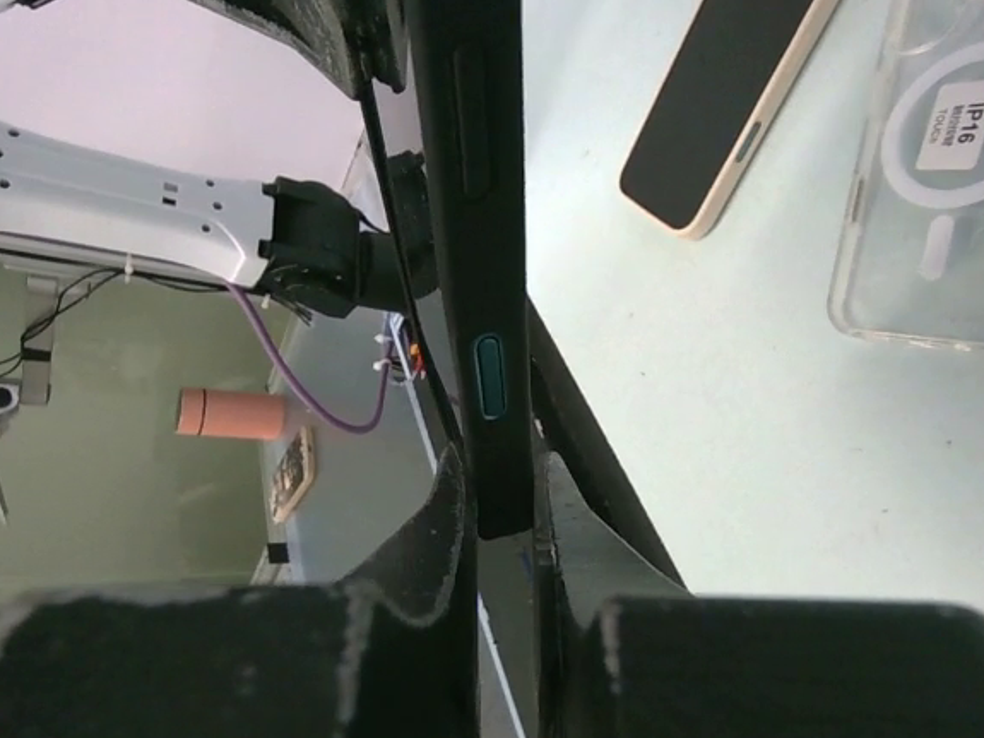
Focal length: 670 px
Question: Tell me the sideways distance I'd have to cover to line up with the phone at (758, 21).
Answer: Right 4.4 inches.

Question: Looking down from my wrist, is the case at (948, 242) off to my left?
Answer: No.

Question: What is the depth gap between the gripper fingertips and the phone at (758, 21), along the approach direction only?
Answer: Approximately 9.3 inches.

